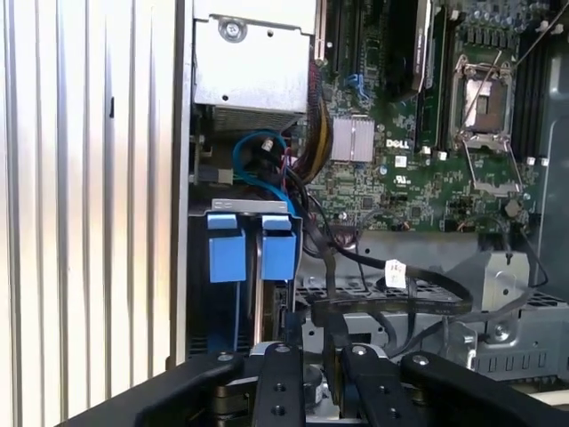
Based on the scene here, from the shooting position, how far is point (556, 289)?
392mm

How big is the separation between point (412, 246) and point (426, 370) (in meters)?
0.319

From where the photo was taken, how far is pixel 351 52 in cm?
34.5

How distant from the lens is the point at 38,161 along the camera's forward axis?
1.044ft

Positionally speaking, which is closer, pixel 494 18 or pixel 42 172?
pixel 42 172

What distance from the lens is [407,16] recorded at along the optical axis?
1.001ft

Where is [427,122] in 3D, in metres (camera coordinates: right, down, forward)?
(0.144, -0.097, 0.355)

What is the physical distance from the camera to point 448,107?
0.374 metres

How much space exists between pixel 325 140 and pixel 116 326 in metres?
0.272

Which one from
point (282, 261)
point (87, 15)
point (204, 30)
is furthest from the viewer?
point (87, 15)

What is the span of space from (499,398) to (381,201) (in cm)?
29.7

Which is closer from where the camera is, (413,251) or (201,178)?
(201,178)

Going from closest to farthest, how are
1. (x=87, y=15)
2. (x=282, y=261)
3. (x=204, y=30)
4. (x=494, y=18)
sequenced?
(x=204, y=30) → (x=282, y=261) → (x=87, y=15) → (x=494, y=18)

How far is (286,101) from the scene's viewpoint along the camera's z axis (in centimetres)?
19.5

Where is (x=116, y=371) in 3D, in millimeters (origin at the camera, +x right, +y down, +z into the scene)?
(-171, 155, 352)

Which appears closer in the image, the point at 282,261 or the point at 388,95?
the point at 282,261

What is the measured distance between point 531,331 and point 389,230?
0.161 metres

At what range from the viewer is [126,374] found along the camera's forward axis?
1.162 feet

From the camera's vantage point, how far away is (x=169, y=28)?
33.5 cm

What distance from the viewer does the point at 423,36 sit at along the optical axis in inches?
11.39

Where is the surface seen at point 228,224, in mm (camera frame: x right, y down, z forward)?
(-32, 4, 199)

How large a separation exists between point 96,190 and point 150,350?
17.0 cm

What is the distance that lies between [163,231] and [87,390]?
0.578ft
